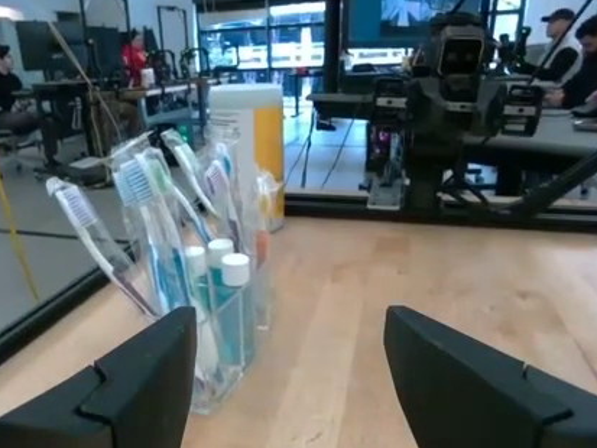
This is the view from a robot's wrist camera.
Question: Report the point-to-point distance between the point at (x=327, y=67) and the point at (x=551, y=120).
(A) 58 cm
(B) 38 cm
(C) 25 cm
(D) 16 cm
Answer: A

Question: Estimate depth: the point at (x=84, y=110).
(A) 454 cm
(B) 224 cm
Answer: A

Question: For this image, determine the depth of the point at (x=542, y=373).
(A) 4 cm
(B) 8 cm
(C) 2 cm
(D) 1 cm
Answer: B

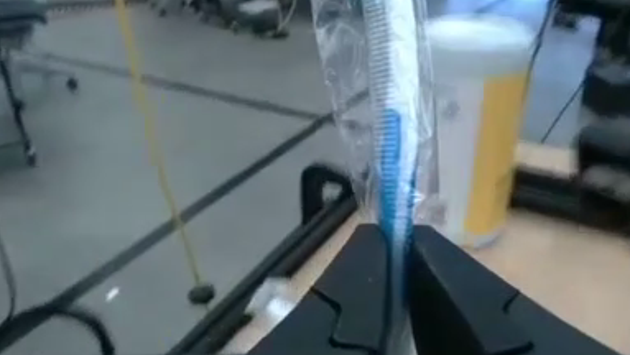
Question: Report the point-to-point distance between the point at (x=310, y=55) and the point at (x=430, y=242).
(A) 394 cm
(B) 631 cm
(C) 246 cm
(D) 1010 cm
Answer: A

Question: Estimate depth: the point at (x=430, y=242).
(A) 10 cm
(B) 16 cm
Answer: A

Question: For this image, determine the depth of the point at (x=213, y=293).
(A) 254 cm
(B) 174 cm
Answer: B

